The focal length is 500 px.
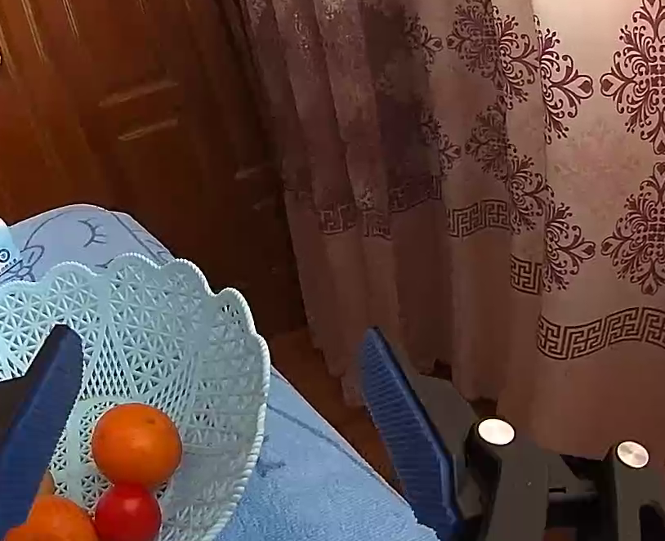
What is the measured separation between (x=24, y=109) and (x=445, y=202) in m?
0.912

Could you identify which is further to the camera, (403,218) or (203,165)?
(203,165)

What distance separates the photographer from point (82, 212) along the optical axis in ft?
1.531

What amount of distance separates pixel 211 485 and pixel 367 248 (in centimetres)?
67.2

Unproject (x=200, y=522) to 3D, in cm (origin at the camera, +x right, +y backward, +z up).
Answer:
(-4.3, -16.6, -9.5)

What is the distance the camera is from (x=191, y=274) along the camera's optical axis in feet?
0.786

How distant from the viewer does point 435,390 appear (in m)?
0.095

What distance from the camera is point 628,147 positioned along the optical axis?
403mm

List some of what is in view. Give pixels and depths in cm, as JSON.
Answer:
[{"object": "red fruit", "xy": [127, 514], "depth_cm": 16.6}, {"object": "patterned curtain", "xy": [631, 161], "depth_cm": 41.0}, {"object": "basket", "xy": [140, 316], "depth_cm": 25.8}]

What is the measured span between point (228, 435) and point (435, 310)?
799 millimetres

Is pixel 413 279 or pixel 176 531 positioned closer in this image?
pixel 176 531

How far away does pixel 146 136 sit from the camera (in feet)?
3.471

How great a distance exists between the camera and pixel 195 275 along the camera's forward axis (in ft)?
0.780

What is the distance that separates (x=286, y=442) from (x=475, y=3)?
632 millimetres

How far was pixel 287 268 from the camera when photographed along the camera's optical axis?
1328mm

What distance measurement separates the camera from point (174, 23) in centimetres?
96.4

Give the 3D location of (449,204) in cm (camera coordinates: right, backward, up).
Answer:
(18.8, -77.9, 9.9)

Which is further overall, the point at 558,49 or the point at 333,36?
the point at 333,36
